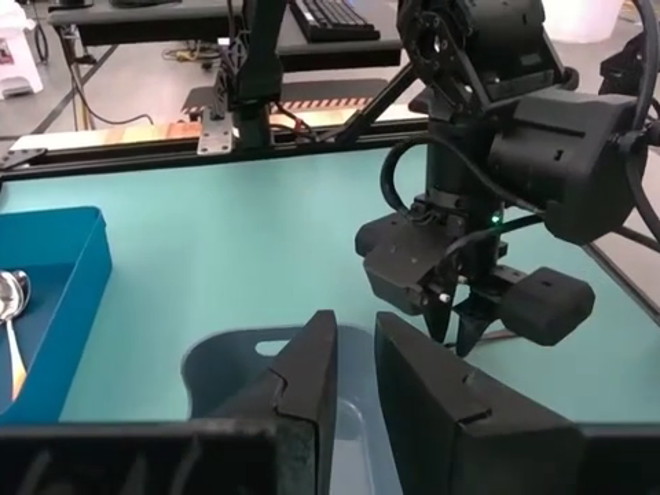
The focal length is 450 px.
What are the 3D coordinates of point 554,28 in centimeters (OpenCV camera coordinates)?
(194.3, -189.9, 390.5)

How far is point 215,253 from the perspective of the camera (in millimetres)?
504

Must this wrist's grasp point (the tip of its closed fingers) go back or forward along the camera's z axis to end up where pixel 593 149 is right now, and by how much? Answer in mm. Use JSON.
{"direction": "forward", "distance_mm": 116}

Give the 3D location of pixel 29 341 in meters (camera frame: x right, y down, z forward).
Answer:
(-0.282, 0.088, 0.405)

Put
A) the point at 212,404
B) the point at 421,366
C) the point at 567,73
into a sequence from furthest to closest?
the point at 212,404 → the point at 567,73 → the point at 421,366

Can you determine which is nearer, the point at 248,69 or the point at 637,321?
the point at 637,321

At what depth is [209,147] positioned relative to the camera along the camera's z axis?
67.2cm

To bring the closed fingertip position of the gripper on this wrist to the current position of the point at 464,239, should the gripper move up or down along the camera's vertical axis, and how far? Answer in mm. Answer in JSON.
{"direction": "up", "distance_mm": 25}

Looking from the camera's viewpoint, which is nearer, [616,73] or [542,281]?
[542,281]

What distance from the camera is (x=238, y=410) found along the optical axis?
0.196ft

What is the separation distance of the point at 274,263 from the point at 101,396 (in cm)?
21.1

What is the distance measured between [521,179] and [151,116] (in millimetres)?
3061

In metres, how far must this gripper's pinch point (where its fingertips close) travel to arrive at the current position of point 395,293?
0.195

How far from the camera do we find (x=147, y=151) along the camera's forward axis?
2.248ft

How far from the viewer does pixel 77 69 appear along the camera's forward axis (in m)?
1.003

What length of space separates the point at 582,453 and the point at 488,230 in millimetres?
287

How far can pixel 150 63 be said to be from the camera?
3.712 meters

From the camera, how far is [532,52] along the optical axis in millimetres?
275

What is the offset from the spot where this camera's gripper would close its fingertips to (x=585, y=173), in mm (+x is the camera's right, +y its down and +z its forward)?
(121, -57, 117)

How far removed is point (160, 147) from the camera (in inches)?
27.21

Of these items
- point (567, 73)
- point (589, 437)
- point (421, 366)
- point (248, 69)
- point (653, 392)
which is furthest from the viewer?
point (248, 69)

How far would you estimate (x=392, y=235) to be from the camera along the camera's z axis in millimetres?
330

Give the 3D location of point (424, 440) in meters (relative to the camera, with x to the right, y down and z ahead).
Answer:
(0.015, 0.031, 0.072)

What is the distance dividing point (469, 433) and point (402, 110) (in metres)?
0.778

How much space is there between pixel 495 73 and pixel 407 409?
0.245 metres

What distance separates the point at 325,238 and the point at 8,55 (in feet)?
11.882

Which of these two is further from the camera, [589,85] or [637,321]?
[589,85]
